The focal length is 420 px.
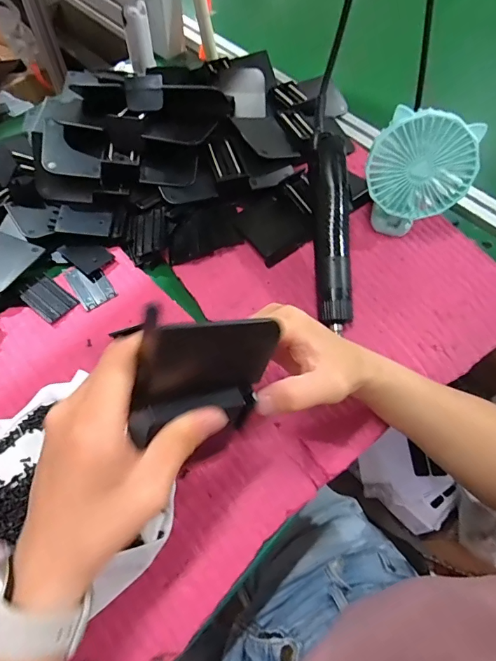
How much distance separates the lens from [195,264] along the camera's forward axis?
0.452 meters

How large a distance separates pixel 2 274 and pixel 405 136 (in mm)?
412

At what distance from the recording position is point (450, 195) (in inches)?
16.69

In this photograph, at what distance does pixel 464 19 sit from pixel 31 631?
1312mm

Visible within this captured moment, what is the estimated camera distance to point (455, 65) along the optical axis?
42.87 inches

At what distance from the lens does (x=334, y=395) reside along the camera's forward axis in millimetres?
267

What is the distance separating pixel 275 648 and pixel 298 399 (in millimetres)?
307

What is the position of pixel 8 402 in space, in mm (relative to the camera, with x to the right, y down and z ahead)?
(-216, 64, 374)

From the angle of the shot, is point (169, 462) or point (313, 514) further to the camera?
point (313, 514)

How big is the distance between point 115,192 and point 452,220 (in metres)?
0.395

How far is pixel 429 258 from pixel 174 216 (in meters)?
0.286

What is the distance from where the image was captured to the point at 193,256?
17.84 inches

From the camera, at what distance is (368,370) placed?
30.7 cm

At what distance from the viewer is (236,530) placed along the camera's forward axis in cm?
33.8

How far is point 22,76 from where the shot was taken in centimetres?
148.7

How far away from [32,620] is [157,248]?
1.066 ft

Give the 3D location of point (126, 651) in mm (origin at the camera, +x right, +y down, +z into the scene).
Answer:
(-85, 223, 300)

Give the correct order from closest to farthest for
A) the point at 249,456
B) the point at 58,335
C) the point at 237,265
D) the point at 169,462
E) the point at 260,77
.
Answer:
1. the point at 169,462
2. the point at 249,456
3. the point at 58,335
4. the point at 237,265
5. the point at 260,77

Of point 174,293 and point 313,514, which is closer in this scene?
point 174,293

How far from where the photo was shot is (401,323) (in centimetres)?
42.8

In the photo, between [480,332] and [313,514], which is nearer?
[480,332]

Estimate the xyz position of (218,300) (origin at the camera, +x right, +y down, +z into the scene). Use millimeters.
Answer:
(-31, -32, 437)

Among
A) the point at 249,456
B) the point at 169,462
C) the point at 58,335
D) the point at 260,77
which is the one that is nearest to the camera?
the point at 169,462
